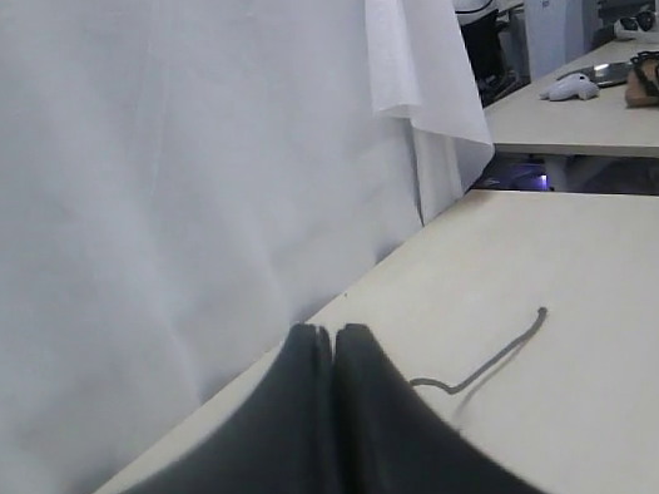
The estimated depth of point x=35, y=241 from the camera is 26 inches.
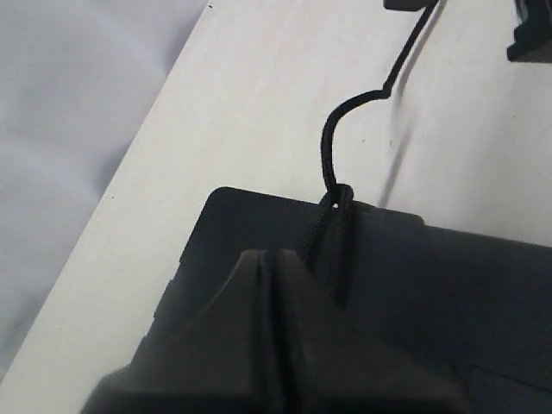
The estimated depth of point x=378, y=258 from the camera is 9 inches.
